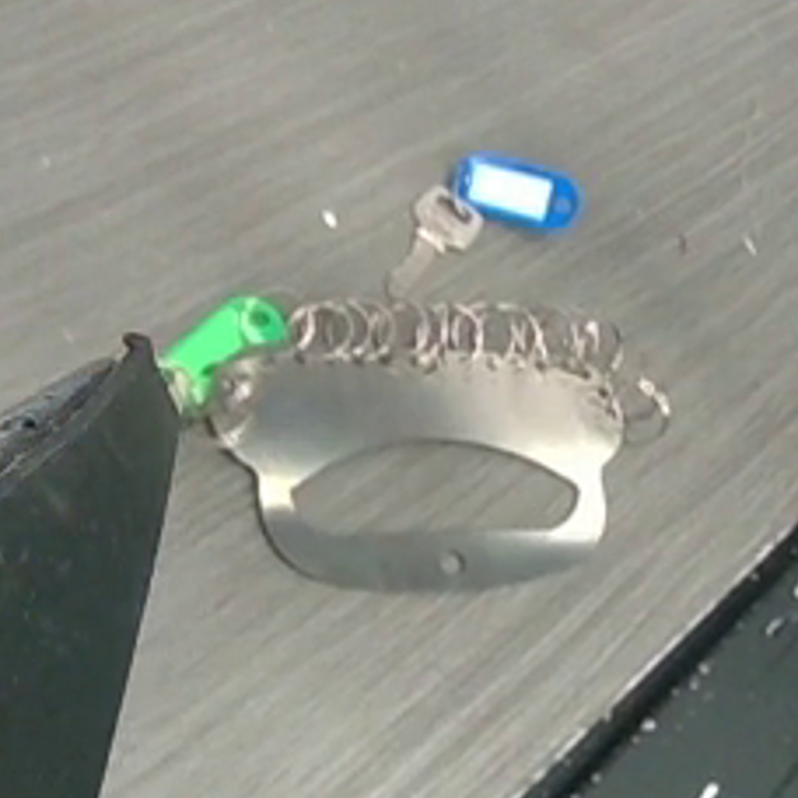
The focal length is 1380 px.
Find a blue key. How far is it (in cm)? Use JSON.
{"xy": [523, 194], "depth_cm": 51.7}
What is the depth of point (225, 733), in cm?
38.0
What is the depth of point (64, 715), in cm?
11.7
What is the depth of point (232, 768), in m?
0.376
